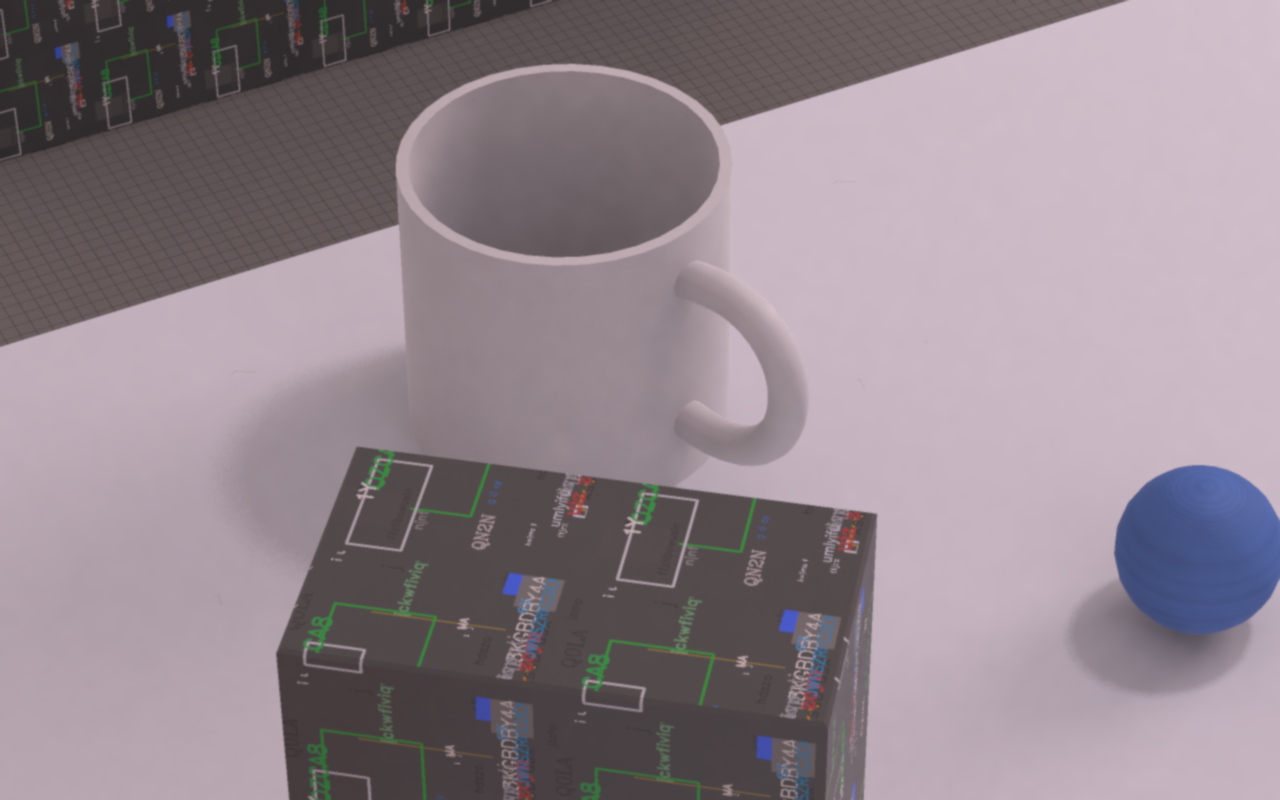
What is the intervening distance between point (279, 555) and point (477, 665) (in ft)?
0.856

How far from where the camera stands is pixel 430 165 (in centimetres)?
95.7

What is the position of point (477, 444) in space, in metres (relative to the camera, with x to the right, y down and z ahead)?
(-0.040, 0.011, 0.948)

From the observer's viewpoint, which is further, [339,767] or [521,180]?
[521,180]

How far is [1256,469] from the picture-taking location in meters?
0.965

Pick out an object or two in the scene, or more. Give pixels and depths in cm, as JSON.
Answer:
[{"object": "ball", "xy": [1198, 549], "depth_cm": 89.4}]

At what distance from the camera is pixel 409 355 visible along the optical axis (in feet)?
3.148

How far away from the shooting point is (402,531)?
0.716 metres

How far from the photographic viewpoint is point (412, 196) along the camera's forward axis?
92.5cm

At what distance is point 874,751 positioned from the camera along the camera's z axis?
891 mm

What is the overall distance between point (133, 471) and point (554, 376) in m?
0.116

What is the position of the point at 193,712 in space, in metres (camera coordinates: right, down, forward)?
(-0.104, 0.073, 0.901)

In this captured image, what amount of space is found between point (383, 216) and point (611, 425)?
62.89 inches

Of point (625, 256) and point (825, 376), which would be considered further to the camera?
point (825, 376)

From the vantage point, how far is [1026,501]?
95.7 cm

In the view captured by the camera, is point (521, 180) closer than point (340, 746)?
No

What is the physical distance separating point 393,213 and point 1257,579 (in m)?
1.662

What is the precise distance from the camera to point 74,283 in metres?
2.470
